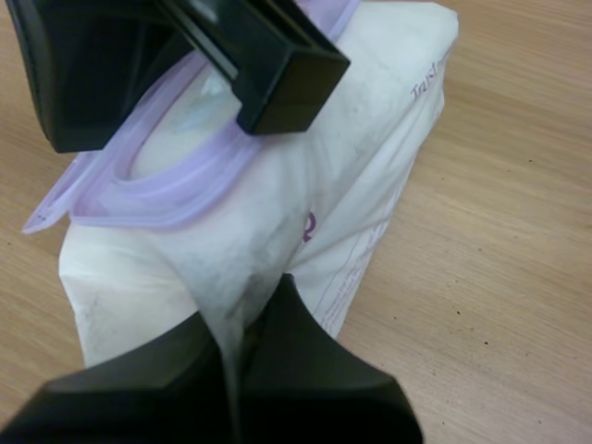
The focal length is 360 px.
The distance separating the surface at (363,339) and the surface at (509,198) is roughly 112 mm.
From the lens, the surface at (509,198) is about 193 mm away.
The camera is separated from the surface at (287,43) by 78 mm.
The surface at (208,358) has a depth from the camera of 70 mm.
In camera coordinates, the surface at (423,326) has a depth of 163 mm.
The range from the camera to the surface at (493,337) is 162 mm.
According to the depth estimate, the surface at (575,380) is 155 mm from the camera.
